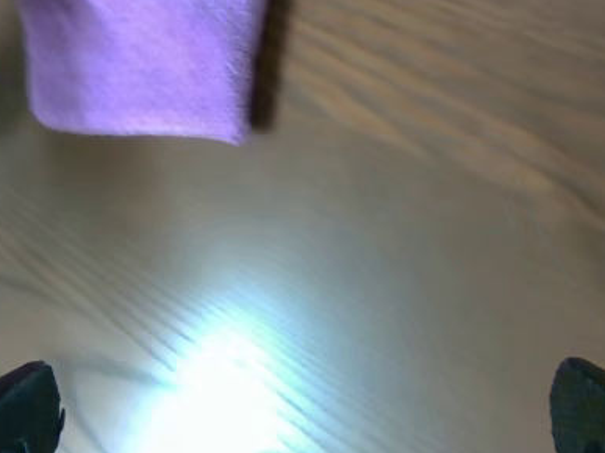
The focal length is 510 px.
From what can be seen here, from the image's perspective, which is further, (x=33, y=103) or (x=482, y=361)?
(x=33, y=103)

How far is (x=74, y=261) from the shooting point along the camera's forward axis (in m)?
0.34

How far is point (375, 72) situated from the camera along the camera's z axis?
0.933 ft

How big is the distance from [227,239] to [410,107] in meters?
0.13

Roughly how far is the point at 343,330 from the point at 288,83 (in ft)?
0.48

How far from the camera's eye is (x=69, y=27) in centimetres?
29.5

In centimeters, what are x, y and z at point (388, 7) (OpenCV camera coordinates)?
(4.9, -12.5, 28.5)

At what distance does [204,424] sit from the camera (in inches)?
11.88

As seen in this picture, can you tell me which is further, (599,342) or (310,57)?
(310,57)

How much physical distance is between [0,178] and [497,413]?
356mm

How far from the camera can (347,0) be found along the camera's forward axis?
0.958 feet

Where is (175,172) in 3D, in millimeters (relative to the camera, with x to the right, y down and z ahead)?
(-80, -34, 318)

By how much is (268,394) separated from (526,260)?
158mm

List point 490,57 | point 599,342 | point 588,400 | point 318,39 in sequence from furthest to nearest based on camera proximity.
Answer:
point 318,39, point 490,57, point 599,342, point 588,400

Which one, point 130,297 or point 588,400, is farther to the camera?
point 130,297

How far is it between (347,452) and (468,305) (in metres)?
0.10

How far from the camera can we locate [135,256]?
324 mm

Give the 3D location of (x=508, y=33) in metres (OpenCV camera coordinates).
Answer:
(0.109, -0.102, 0.264)

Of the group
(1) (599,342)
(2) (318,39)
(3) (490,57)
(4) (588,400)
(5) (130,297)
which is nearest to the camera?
(4) (588,400)

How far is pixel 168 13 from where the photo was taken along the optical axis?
0.897 ft

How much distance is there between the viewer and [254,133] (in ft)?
1.00

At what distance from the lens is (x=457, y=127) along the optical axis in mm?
269

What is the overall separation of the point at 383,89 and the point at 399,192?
0.194ft
